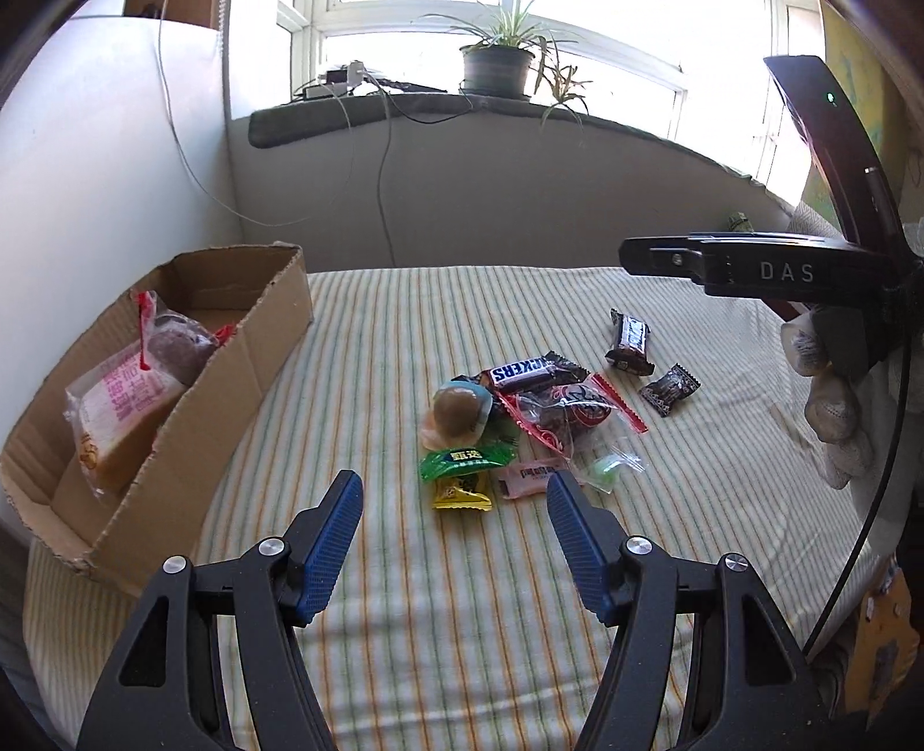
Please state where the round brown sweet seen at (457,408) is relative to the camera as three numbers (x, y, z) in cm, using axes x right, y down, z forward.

[0.1, 1.3, 19.3]

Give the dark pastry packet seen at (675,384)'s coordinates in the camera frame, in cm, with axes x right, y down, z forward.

[16.6, 0.1, 23.2]

